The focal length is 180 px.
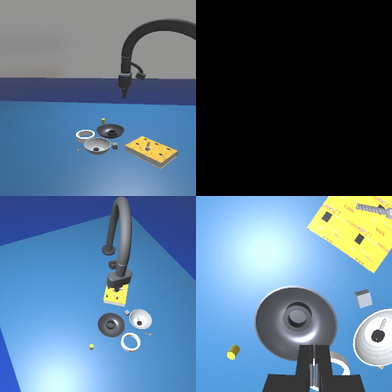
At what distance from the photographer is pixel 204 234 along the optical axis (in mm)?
310

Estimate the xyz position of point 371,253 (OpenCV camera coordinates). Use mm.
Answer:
(117, -63, 260)

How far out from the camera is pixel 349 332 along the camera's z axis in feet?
1.077

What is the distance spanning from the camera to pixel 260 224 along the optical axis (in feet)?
0.965

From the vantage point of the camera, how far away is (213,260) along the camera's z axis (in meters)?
0.321

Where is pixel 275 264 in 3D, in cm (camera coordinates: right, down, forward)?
(-3.2, -5.1, 31.0)

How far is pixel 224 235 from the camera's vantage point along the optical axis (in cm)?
30.6

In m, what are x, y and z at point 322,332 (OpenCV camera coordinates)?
(0.050, 0.069, 0.323)

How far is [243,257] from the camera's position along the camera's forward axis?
31.4cm

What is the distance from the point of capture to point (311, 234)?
289 millimetres

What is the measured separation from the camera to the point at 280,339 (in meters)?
0.339

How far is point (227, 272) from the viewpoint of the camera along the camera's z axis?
12.80 inches
